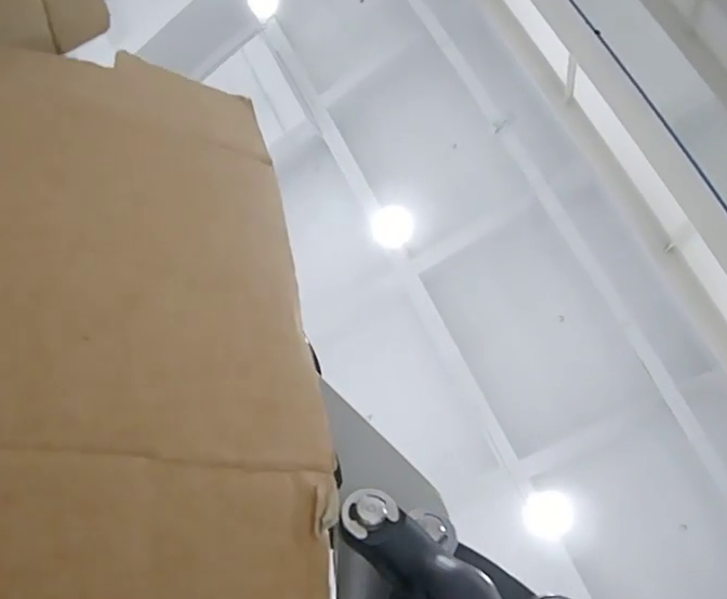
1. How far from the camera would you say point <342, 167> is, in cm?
Approximately 569.9 cm.
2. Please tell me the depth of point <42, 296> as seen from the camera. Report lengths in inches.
Depth: 2.8 in.
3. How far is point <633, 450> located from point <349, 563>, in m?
Just about 5.115 m.
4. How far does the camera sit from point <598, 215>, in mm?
Its depth is about 4921 mm.
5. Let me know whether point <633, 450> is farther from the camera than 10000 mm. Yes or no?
No
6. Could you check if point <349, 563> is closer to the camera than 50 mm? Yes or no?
No
